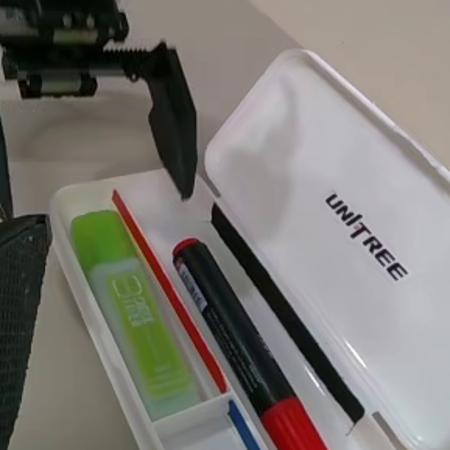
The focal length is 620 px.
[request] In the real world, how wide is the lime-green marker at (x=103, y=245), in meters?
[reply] Roughly 0.022m
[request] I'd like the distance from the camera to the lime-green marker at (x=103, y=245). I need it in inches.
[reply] Roughly 11.8in
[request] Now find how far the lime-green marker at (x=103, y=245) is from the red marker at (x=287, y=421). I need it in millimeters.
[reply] Roughly 119mm
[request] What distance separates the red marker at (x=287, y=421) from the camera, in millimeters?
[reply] Roughly 251mm
